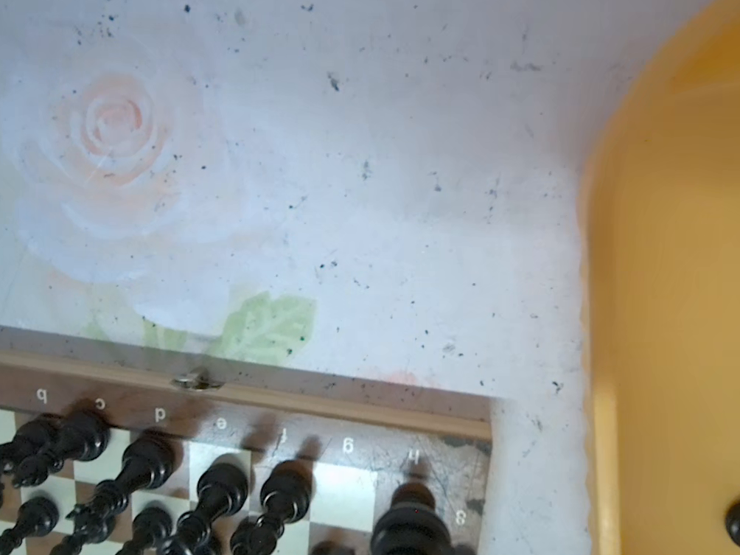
The spot at x=98, y=189 is at a depth of two hundred five millimetres.
Given the spot at x=637, y=262 and the spot at x=74, y=132, the farther one from the lens is the spot at x=74, y=132.
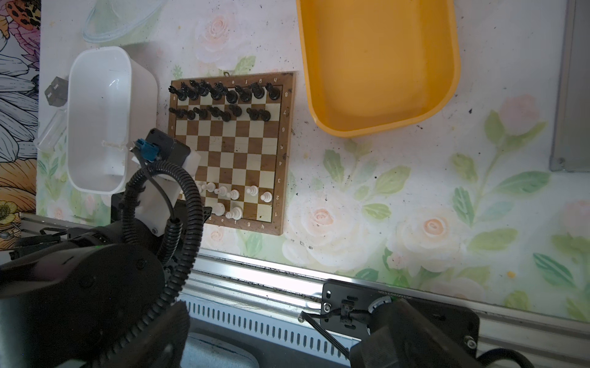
The spot at x=87, y=275 is at a depth of one hundred six millimetres.
Given the spot at x=490, y=36 and the spot at x=198, y=175, the farther one from the lens is the spot at x=198, y=175.
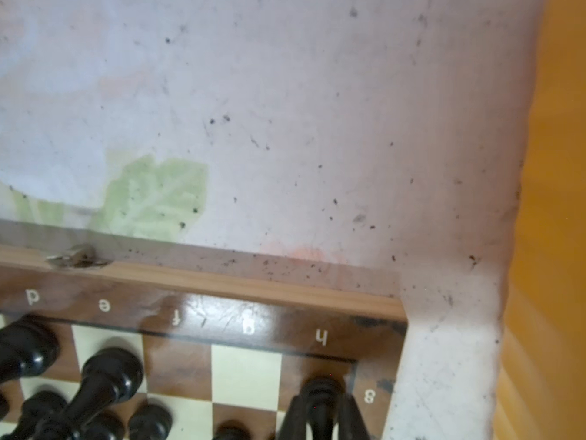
The spot at x=223, y=419 is at a depth of one hundred thirteen millimetres.
